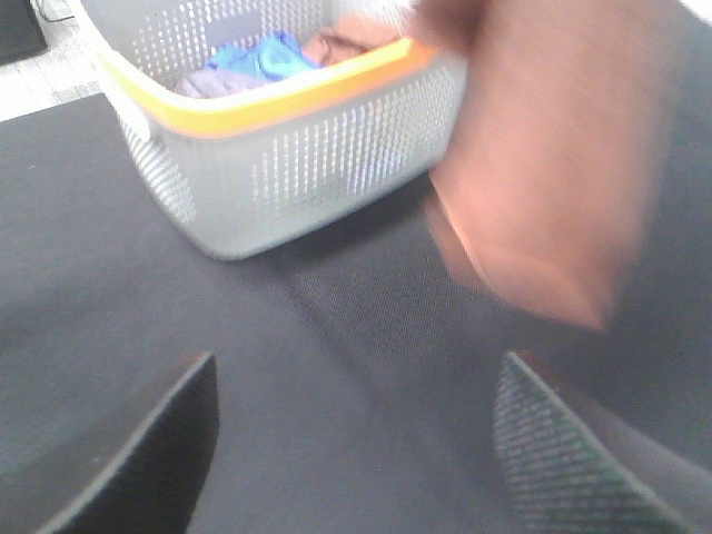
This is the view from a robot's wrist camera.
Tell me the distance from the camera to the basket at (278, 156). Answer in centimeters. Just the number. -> 47.4
